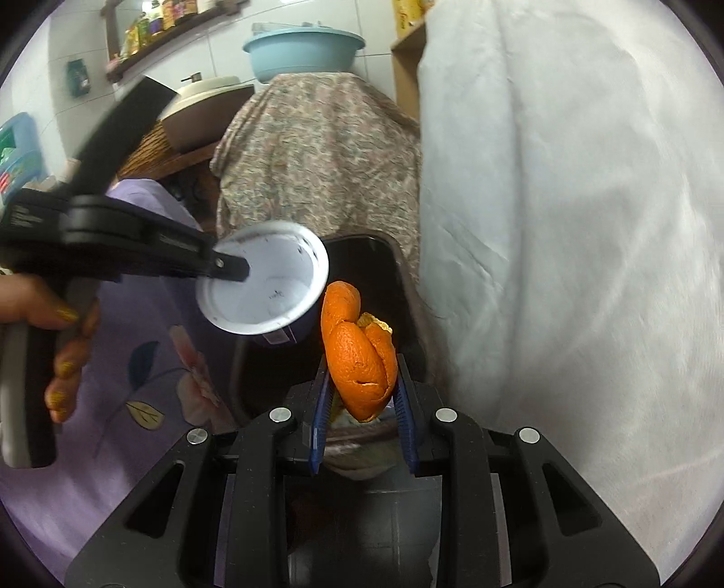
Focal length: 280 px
- Is the surface at (355, 208) farther from the camera than the surface at (457, 208), or is it the other way around? Use a full sentence.
- Depth comparison of the surface at (355, 208) and the surface at (457, 208): the farther is the surface at (355, 208).
- Check whether the distance from the camera to the surface at (521, 397) exceeds 0.3 meters. (yes/no)
- no
- Which object lies further away from the lens, the surface at (506, 141) or the surface at (497, 395)? Use a full sentence.
- Between the surface at (506, 141) and the surface at (497, 395), the object deeper in the scene is the surface at (497, 395).
- What is the depth value of the surface at (546, 312)? Use a full sentence.
- The distance from the camera to the surface at (546, 312) is 0.12 meters.
- How far does the camera sit from the surface at (544, 297)? Use a full sentence.
- The distance from the camera to the surface at (544, 297) is 0.12 meters.
